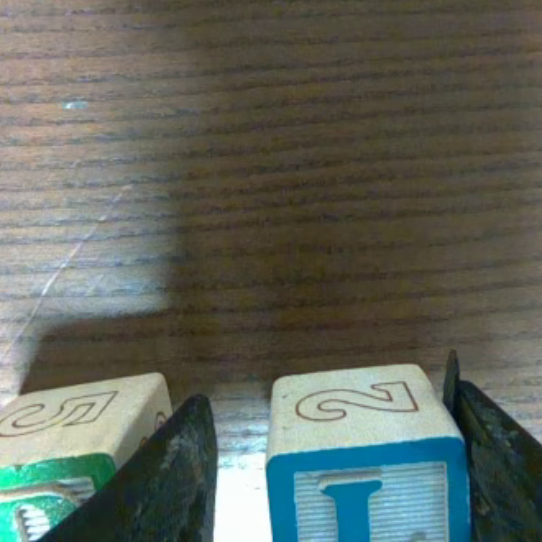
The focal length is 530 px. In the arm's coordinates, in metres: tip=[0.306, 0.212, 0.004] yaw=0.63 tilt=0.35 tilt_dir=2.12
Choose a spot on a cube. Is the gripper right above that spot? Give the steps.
Cube: pixel (367, 460)
Where the gripper would land: (318, 439)
Offset right in the picture: about 0.006 m
Offset up in the picture: about 0.006 m (measured in the arm's xy plane; from this camera angle, the point appears below the landing spot)
Picture right, in the arm's axes = (cos(yaw), sin(yaw)) = (cos(0.63), sin(0.63)) = (0.808, 0.589)
Picture up, in the arm's axes = (-sin(yaw), cos(yaw)) = (-0.589, 0.808)
Move = offset right * picture right + offset up * picture up = 0.006 * (0.808, 0.589) + 0.006 * (-0.589, 0.808) = (0.001, 0.008) m
Target = tip + move = (0.306, 0.212) + (0.001, 0.008) = (0.307, 0.220) m
Distance to move = sqrt(0.001^2 + 0.008^2) = 0.008 m
Lined up (within 0.02 m)? 0.008 < 0.02, so yes
